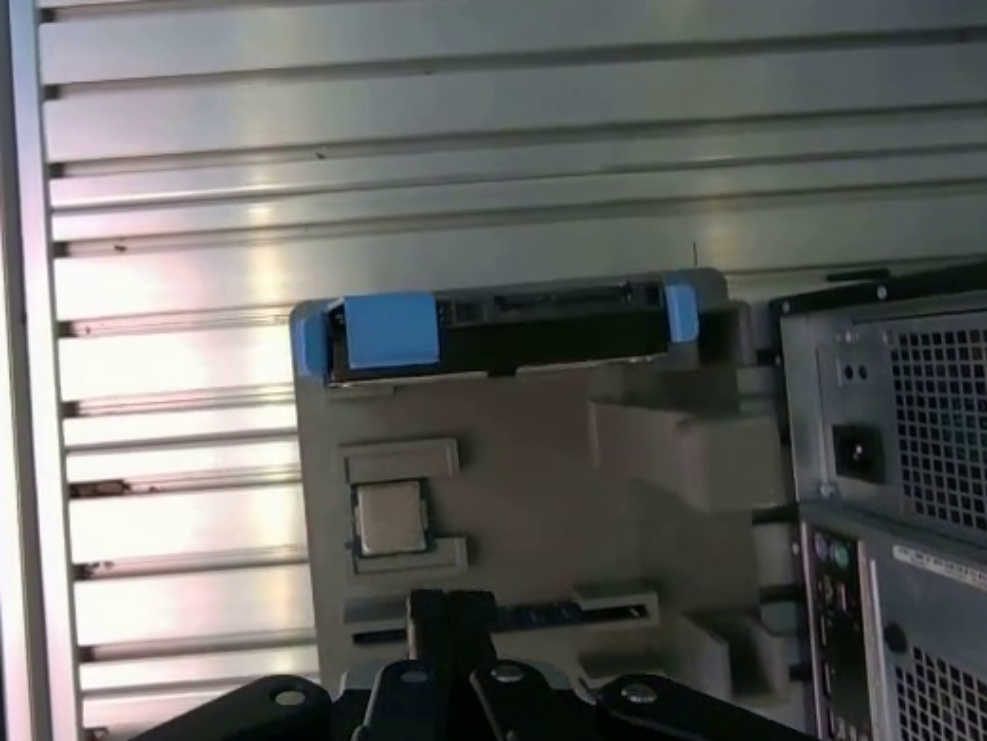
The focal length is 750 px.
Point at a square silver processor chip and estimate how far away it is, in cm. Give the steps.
Pixel: (393, 525)
Endpoints: (356, 521), (426, 515)
Apparent size = sqrt((426 - 356)**2 + (521 - 515)**2) = 70 px
Physical size ~ 3.3 cm
Depth = focal length * physical size / apparent size = 750 * 3.3 / 70 = 35.4 cm
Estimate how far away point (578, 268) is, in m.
0.377
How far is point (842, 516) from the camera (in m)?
0.334
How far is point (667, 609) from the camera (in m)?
0.365
